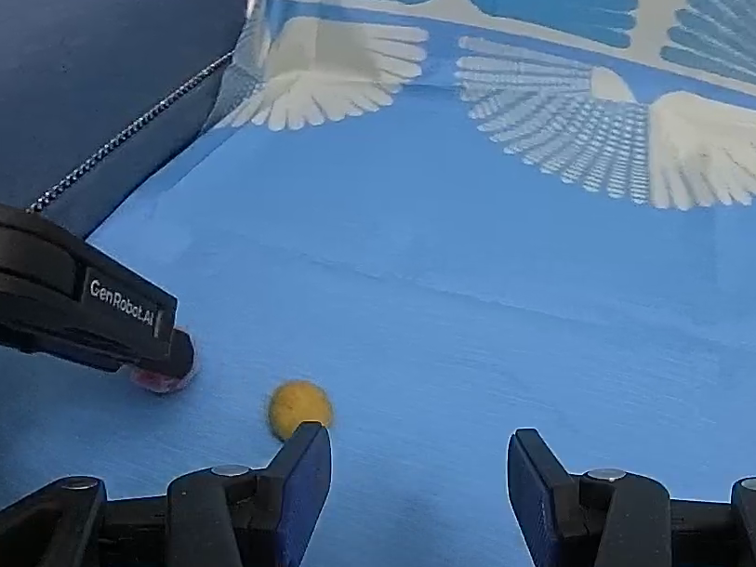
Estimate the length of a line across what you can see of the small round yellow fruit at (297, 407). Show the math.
Actual size: about 2.5 cm
Edge pixels: (268, 417), (327, 398)
Size in pixels = sqrt((327 - 268)^2 + (417 - 398)^2) = 62 px
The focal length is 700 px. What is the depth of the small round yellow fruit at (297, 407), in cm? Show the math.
Distance = focal length * actual size / size in pixels = 700 * 2.5 / 62 = 28.2 cm
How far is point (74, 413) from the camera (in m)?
0.28
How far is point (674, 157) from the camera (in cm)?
43.2
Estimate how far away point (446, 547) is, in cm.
24.0
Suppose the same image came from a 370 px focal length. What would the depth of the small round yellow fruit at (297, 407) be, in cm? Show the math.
Distance = focal length * actual size / size in pixels = 370 * 2.5 / 62 = 14.9 cm
